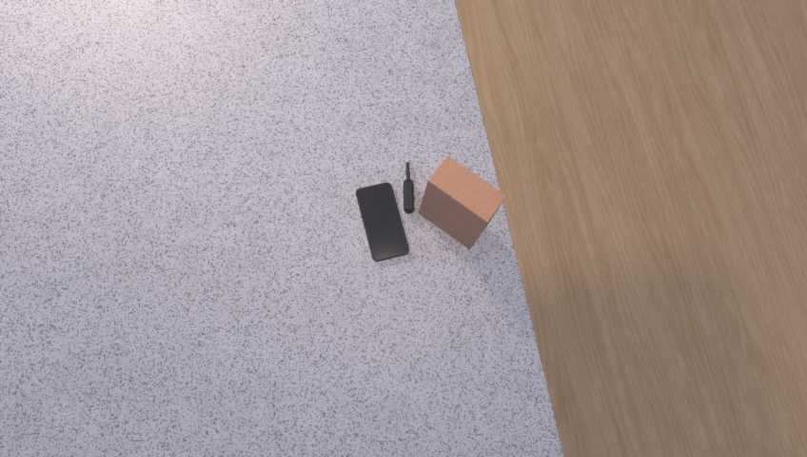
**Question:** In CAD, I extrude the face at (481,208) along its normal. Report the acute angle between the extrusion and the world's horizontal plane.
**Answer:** roughly 90 deg

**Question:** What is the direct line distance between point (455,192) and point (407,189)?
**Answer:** roughly 6.8 inches

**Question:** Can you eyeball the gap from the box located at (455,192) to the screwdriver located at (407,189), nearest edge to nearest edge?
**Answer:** roughly 0.3 inches

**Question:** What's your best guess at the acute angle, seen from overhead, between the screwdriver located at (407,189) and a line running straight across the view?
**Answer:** roughly 88 deg

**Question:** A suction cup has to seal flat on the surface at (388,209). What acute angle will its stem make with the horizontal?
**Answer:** roughly 90 deg

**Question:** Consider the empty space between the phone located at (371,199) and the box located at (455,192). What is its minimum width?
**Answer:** roughly 1.4 inches

